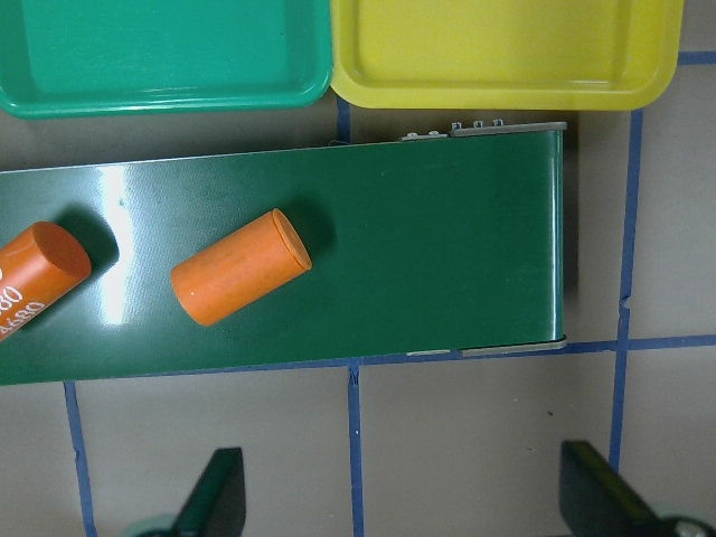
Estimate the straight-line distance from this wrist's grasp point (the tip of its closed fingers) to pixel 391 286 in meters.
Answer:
0.215

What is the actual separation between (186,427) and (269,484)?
0.303ft

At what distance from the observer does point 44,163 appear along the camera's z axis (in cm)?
40.9

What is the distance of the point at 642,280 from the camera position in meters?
0.449

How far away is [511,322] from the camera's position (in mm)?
377

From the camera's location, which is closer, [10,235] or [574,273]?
[10,235]

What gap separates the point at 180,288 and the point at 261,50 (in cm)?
19.1

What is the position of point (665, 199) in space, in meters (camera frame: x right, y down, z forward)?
(0.253, -0.055, 0.435)

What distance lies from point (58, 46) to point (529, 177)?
362mm

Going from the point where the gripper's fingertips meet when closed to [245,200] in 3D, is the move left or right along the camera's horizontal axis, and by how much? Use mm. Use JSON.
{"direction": "left", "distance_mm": 93}

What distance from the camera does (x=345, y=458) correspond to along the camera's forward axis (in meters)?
0.471

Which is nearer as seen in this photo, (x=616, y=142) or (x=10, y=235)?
(x=10, y=235)

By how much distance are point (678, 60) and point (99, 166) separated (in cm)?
44.5

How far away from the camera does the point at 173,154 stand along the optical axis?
41.3 cm

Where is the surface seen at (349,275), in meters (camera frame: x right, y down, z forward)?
(-0.011, 0.008, 0.368)

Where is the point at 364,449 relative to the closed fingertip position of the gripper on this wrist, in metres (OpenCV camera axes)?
(-0.011, 0.108, 0.311)

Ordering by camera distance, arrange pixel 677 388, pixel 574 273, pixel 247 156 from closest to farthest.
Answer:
pixel 247 156
pixel 574 273
pixel 677 388

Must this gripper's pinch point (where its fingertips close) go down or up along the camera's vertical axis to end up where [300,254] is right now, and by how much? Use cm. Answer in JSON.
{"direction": "up", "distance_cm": 6.7}

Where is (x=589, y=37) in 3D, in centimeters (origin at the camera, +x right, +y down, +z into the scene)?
(17.6, -17.8, 40.3)

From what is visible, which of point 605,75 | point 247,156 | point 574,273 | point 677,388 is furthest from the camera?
point 677,388

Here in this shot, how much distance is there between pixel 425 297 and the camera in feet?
1.221

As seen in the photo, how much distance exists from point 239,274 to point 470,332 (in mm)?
169

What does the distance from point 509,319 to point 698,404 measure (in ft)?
0.803

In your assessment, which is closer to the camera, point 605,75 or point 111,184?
point 111,184

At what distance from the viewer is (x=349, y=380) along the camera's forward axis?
45.5 cm

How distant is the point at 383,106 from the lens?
1.258 feet

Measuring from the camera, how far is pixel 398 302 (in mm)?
372
